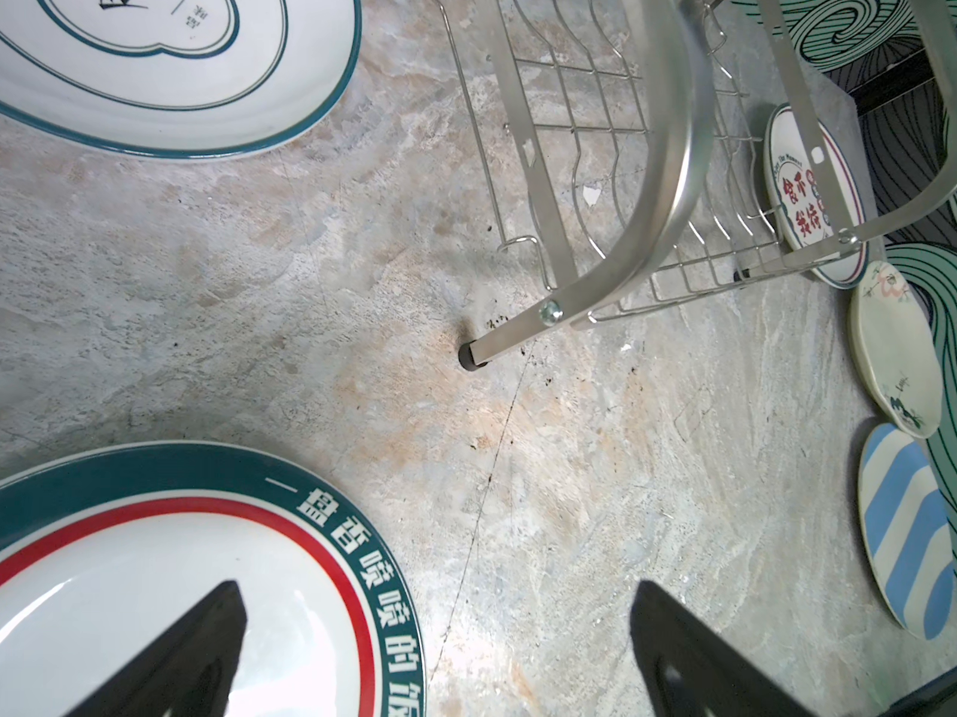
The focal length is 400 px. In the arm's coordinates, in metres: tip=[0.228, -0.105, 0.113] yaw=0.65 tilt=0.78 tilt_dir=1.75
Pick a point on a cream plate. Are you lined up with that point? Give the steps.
Cream plate: at (159, 78)
Going straight down, the gripper lands at: (348, 537)
Offset right in the image: about -0.092 m
Offset up in the image: about 0.190 m
Image right, in the arm's axes = (cos(yaw), sin(yaw)) = (cos(0.65), sin(0.65)) = (0.796, 0.605)
Image up, in the arm's axes = (-sin(yaw), cos(yaw)) = (-0.605, 0.796)
Move = offset right * image right + offset up * image up = -0.092 * (0.796, 0.605) + 0.190 * (-0.605, 0.796) = (-0.188, 0.096) m
Target = tip + move = (0.228, -0.105) + (-0.188, 0.096) = (0.040, -0.009) m
Distance to move = sqrt((-0.188)^2 + 0.096^2) = 0.211 m
Lined up (within 0.02 m)? 0.211 >= 0.02, so no
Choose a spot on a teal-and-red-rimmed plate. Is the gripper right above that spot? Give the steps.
Teal-and-red-rimmed plate: at (40, 581)
Going straight down, the gripper lands at: (348, 537)
Offset right in the image: about -0.106 m
Offset up in the image: about -0.009 m
Image right, in the arm's axes = (cos(yaw), sin(yaw)) = (cos(0.65), sin(0.65)) = (0.796, 0.605)
Image up, in the arm's axes = (-sin(yaw), cos(yaw)) = (-0.605, 0.796)
Move = offset right * image right + offset up * image up = -0.106 * (0.796, 0.605) + (-0.009) * (-0.605, 0.796) = (-0.079, -0.071) m
Target = tip + move = (0.228, -0.105) + (-0.079, -0.071) = (0.149, -0.176) m
Distance to move = sqrt((-0.079)^2 + (-0.071)^2) = 0.106 m
Lined up (within 0.02 m)? 0.106 >= 0.02, so no
